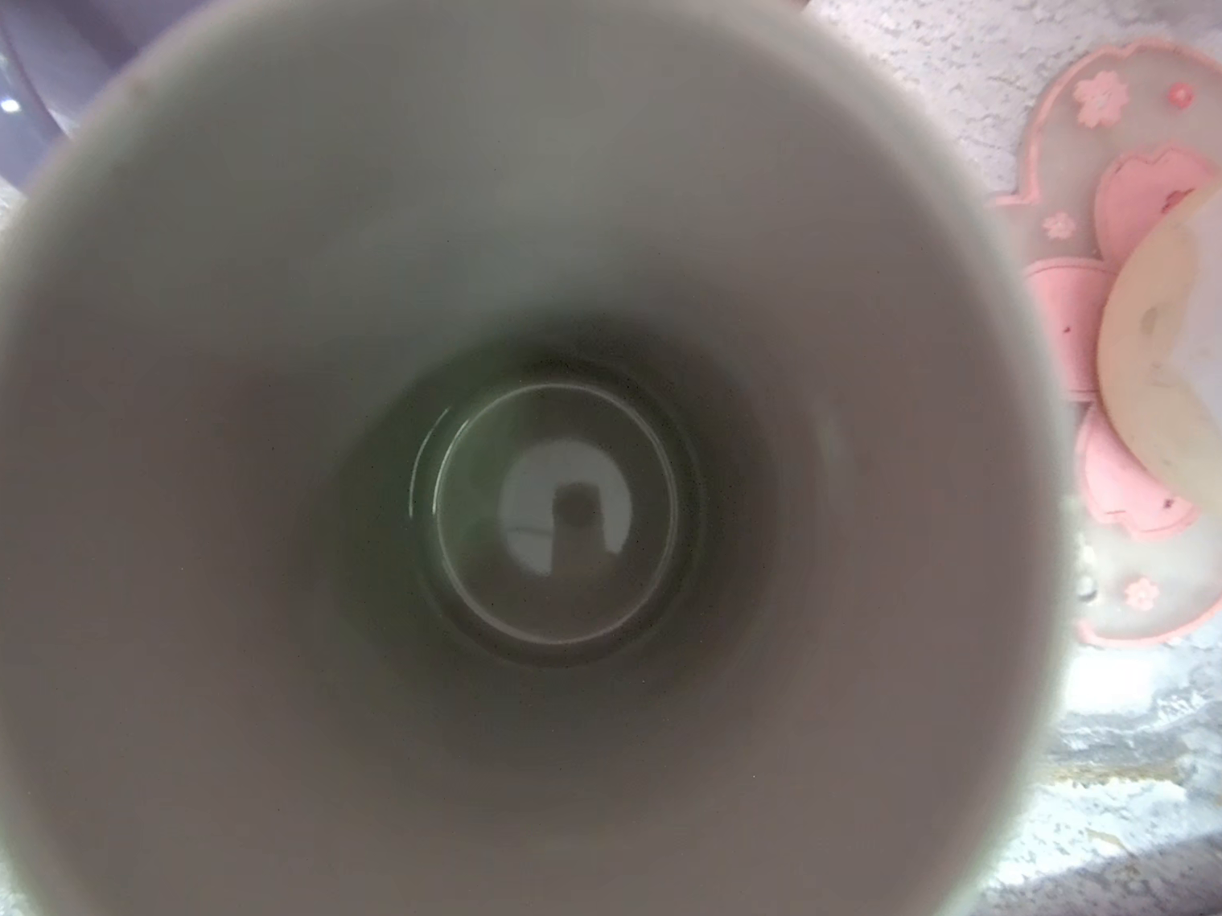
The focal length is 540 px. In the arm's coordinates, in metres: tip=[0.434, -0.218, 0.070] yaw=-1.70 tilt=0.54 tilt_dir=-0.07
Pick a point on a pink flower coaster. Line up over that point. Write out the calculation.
Pink flower coaster: pixel (1147, 118)
Where the gripper would land: (567, 685)
Gap right in the picture ≈ 0.165 m
Gap up in the picture ≈ 0.146 m
Picture right, in the arm's axes = (cos(yaw), sin(yaw)) = (cos(-1.70), sin(-1.70)) = (-0.129, -0.992)
Picture up, in the arm's axes = (-sin(yaw), cos(yaw)) = (0.992, -0.129)
Move = gap right · picture right + gap up · picture up = 0.165 · (-0.129, -0.992) + 0.146 · (0.992, -0.129) = (0.124, -0.183) m
Goal = tip + move = (0.434, -0.218) + (0.124, -0.183) = (0.558, -0.401) m
Distance to move = √(0.124² + (-0.183)²) = 0.221 m
Already lined up (within 0.02 m)? 0.221 ≥ 0.02, so no
